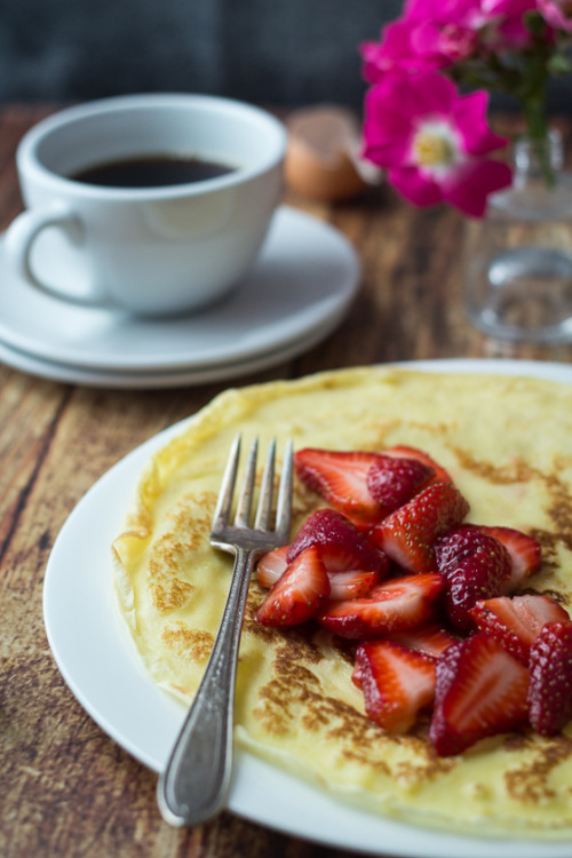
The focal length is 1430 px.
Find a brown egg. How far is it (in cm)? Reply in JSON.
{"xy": [326, 155], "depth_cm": 73.2}
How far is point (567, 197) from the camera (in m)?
0.612
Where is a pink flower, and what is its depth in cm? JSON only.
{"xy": [434, 142], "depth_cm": 58.4}
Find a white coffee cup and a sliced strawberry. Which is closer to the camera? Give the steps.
White coffee cup: at (147, 220), depth ≈ 57.9 cm
Sliced strawberry: at (476, 694), depth ≈ 41.3 cm
Depths: 41.3 < 57.9
Closer to the camera: sliced strawberry
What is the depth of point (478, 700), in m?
0.412
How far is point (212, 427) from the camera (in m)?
0.522
